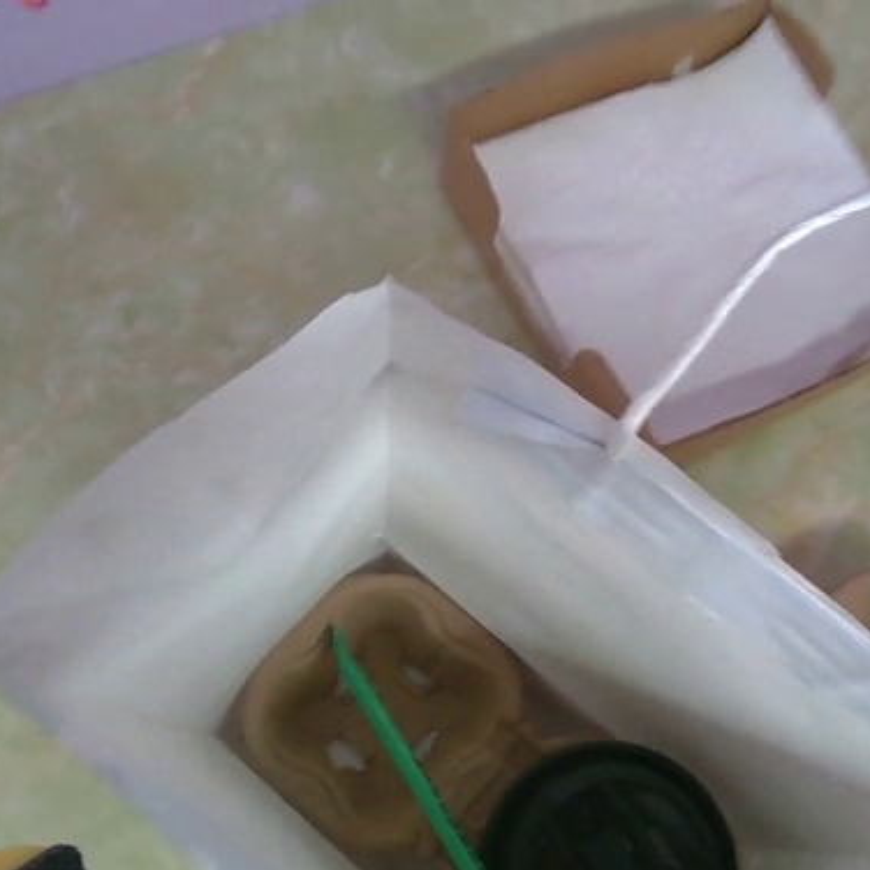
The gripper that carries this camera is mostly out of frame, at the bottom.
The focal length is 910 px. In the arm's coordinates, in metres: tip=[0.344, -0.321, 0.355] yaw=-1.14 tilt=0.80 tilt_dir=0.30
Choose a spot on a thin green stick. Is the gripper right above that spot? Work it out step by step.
Thin green stick: at (424, 787)
Where the gripper would land: (429, 825)
Gap right in the image ≈ -0.002 m
Gap up in the image ≈ 0.013 m
Image right, in the arm's axes = (cos(yaw), sin(yaw)) = (cos(-1.14), sin(-1.14)) = (0.418, -0.909)
Image up, in the arm's axes = (-sin(yaw), cos(yaw)) = (0.909, 0.418)
Move = gap right × image right + gap up × image up = -0.002 × (0.418, -0.909) + 0.013 × (0.909, 0.418) = (0.011, 0.007) m
Target = tip + move = (0.344, -0.321) + (0.011, 0.007) = (0.355, -0.314) m
Distance to move = √(0.011² + 0.007²) = 0.013 m
Lined up (within 0.02 m)? 0.013 < 0.02, so yes
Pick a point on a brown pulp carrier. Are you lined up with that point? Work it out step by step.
Brown pulp carrier: at (301, 723)
Where the gripper would land: (429, 825)
Gap right in the image ≈ -0.055 m
Gap up in the image ≈ 0.042 m
Image right, in the arm's axes = (cos(yaw), sin(yaw)) = (cos(-1.14), sin(-1.14)) = (0.418, -0.909)
Image up, in the arm's axes = (-sin(yaw), cos(yaw)) = (0.909, 0.418)
Move = gap right × image right + gap up × image up = -0.055 × (0.418, -0.909) + 0.042 × (0.909, 0.418) = (0.015, 0.068) m
Target = tip + move = (0.344, -0.321) + (0.015, 0.068) = (0.359, -0.253) m
Distance to move = √(0.015² + 0.068²) = 0.070 m
Lined up (within 0.02 m)? 0.070 ≥ 0.02, so no
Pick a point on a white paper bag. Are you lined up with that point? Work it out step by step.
White paper bag: at (690, 625)
Where the gripper would land: (429, 825)
Gap right in the image ≈ 0.064 m
Gap up in the image ≈ 0.053 m
Image right, in the arm's axes = (cos(yaw), sin(yaw)) = (cos(-1.14), sin(-1.14)) = (0.418, -0.909)
Image up, in the arm's axes = (-sin(yaw), cos(yaw)) = (0.909, 0.418)
Move = gap right × image right + gap up × image up = 0.064 × (0.418, -0.909) + 0.053 × (0.909, 0.418) = (0.075, -0.036) m
Target = tip + move = (0.344, -0.321) + (0.075, -0.036) = (0.419, -0.357) m
Distance to move = √(0.075² + (-0.036)²) = 0.083 m
Lined up (within 0.02 m)? 0.083 ≥ 0.02, so no
